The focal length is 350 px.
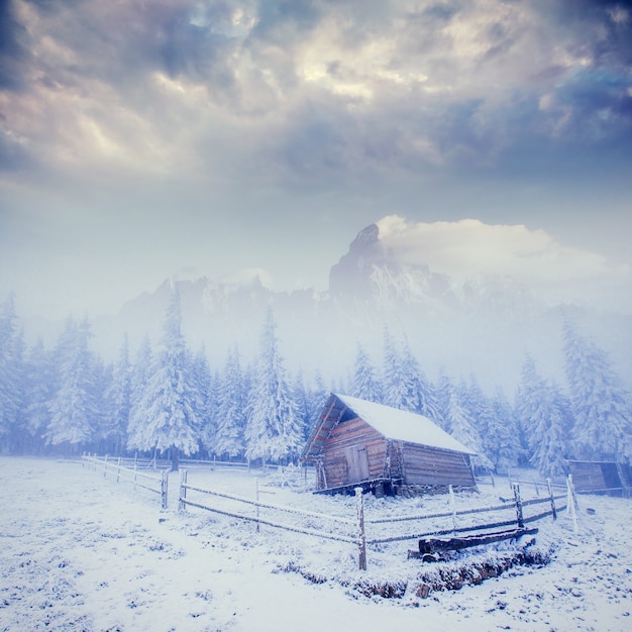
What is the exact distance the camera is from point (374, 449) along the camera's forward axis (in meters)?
23.3

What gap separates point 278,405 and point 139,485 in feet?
73.1

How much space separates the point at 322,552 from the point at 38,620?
23.0 feet

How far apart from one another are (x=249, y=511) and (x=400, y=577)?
1145 centimetres

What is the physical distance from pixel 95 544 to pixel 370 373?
39.0 meters

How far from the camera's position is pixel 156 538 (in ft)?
38.5

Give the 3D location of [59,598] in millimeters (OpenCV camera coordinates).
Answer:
(-5350, 5876, 7363)

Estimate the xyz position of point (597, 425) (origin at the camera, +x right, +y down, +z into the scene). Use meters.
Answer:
(28.97, 11.29, 36.44)

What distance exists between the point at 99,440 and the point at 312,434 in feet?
132

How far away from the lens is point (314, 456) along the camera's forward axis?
26734 millimetres

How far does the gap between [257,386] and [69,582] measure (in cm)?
3542

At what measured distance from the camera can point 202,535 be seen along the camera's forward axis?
483 inches

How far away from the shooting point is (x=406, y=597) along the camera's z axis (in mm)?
7750

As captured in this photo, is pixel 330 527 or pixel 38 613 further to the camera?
pixel 330 527

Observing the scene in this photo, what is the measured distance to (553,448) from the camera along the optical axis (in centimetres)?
4069

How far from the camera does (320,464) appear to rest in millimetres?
26688

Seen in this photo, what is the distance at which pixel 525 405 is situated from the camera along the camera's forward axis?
1773 inches

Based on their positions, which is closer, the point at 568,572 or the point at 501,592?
the point at 501,592

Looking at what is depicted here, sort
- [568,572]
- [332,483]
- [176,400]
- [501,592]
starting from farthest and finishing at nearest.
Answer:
[176,400]
[332,483]
[568,572]
[501,592]

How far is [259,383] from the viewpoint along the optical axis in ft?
141

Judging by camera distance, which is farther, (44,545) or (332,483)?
(332,483)

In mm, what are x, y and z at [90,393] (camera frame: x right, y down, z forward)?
(-30889, 10573, 48406)

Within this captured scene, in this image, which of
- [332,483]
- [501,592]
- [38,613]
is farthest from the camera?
[332,483]
